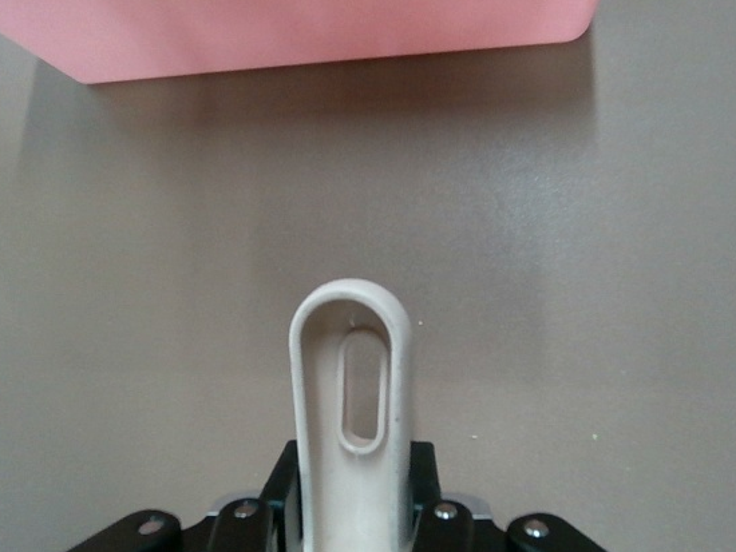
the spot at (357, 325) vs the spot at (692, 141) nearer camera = spot at (357, 325)
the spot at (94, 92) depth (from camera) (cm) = 32.2
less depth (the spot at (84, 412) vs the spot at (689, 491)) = spot at (689, 491)
